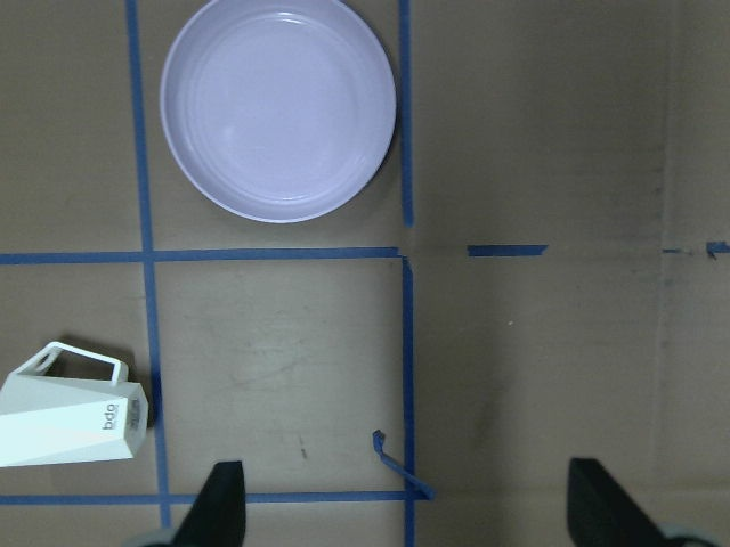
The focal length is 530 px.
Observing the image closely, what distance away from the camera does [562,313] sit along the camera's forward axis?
498 millimetres

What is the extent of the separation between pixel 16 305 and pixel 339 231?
1.018 ft

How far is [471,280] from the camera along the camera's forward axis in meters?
0.493

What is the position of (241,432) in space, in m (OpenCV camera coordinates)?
(-0.124, 0.154, 0.509)

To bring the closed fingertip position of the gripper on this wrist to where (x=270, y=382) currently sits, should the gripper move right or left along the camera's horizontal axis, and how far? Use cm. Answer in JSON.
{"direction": "left", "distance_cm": 10.6}

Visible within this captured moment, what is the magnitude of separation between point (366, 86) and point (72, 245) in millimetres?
306

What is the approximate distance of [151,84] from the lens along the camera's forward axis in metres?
0.469

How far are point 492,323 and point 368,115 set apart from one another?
222 mm

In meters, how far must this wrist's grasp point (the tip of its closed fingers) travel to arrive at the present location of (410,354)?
0.342

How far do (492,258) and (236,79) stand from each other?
0.920ft

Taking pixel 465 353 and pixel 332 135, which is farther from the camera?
pixel 465 353

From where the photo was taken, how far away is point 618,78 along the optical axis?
47.2 centimetres

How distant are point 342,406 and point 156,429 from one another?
181 mm

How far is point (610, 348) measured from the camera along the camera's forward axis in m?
0.502

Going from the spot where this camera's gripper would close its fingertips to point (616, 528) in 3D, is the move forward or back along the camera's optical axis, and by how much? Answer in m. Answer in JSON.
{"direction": "back", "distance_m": 0.043}

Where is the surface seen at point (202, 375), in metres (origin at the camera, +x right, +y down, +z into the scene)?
(-0.159, 0.098, 0.502)

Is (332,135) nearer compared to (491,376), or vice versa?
(332,135)

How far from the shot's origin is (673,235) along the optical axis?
0.489 m

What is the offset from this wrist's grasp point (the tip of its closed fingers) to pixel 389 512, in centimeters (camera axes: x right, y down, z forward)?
(0.7, 17.8, 36.0)

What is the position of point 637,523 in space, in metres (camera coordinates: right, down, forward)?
(0.057, 0.054, 0.112)

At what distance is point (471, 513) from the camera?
0.522m

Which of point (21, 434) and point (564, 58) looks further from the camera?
point (564, 58)

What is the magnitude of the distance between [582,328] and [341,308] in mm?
229

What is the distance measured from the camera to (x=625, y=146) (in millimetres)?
479

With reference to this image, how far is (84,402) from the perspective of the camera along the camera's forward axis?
0.445 m
